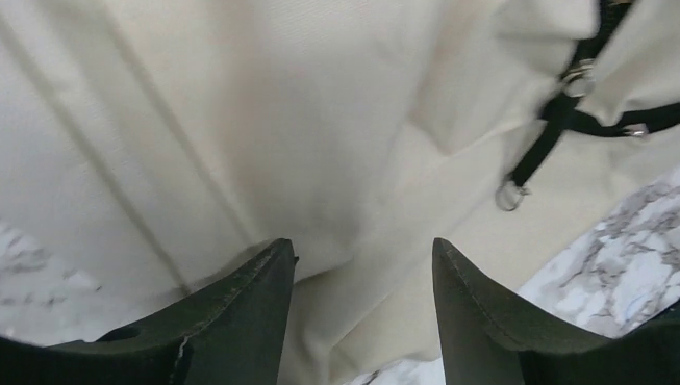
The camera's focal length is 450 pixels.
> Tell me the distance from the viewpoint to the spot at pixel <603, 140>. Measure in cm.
22.2 cm
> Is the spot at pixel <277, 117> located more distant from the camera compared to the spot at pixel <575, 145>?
No
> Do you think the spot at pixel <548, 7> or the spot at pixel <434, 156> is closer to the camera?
The spot at pixel <548, 7>
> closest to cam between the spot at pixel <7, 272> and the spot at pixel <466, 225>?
The spot at pixel <7, 272>
